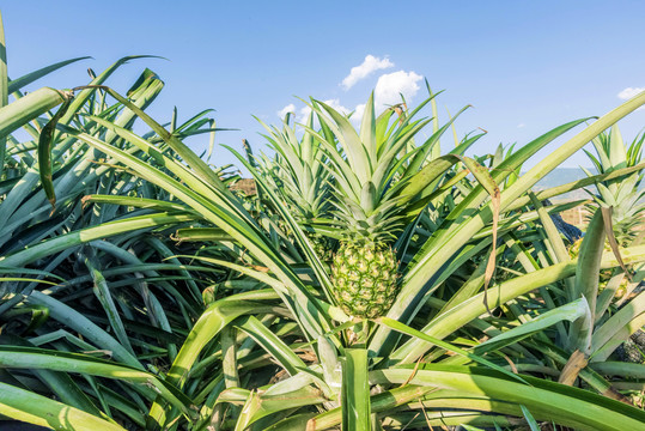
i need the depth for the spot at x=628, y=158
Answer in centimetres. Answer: Close to 90.6 cm.
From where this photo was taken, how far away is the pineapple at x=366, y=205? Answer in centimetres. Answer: It's 71.4 cm away.
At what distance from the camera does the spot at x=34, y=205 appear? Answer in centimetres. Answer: 79.5 cm from the camera.
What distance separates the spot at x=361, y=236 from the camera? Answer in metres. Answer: Close to 0.731 m.
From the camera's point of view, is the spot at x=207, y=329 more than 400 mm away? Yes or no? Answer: Yes.
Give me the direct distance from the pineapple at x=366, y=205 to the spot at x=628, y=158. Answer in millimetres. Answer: That's roughly 629 mm.
